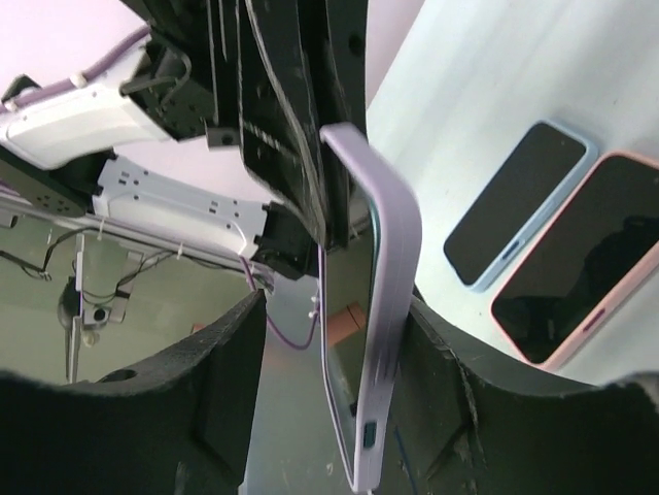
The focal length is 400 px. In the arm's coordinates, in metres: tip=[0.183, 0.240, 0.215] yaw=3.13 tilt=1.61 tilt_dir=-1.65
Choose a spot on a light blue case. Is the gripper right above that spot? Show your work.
Light blue case: pixel (566, 186)
Spot straight below the gripper: (625, 400)
Error right in the image ≈ 0.034 m (as if seen from straight overhead; perspective puts the point's pixel left of the landing spot)
Error up in the image ≈ 0.149 m
Image right, in the arm's axes = (cos(yaw), sin(yaw)) = (cos(3.13), sin(3.13)) = (-1.000, 0.012)
Image up, in the arm's axes = (-sin(yaw), cos(yaw)) = (-0.012, -1.000)
Move = error right * image right + error up * image up = 0.034 * (-1.000, 0.012) + 0.149 * (-0.012, -1.000) = (-0.036, -0.149) m
Target = tip + move = (0.183, 0.240) + (-0.036, -0.149) = (0.147, 0.091) m
Length of the move = sqrt((-0.036)^2 + (-0.149)^2) = 0.153 m
Lined up (within 0.02 m)? 0.153 >= 0.02, so no
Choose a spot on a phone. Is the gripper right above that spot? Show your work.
Phone: pixel (552, 159)
Spot straight below the gripper: (625, 400)
Error right in the image ≈ 0.037 m (as if seen from straight overhead; perspective puts the point's pixel left of the landing spot)
Error up in the image ≈ 0.178 m
Image right, in the arm's axes = (cos(yaw), sin(yaw)) = (cos(3.13), sin(3.13)) = (-1.000, 0.012)
Image up, in the arm's axes = (-sin(yaw), cos(yaw)) = (-0.012, -1.000)
Move = error right * image right + error up * image up = 0.037 * (-1.000, 0.012) + 0.178 * (-0.012, -1.000) = (-0.039, -0.178) m
Target = tip + move = (0.183, 0.240) + (-0.039, -0.178) = (0.144, 0.062) m
Length of the move = sqrt((-0.039)^2 + (-0.178)^2) = 0.182 m
Lined up (within 0.02 m)? 0.182 >= 0.02, so no
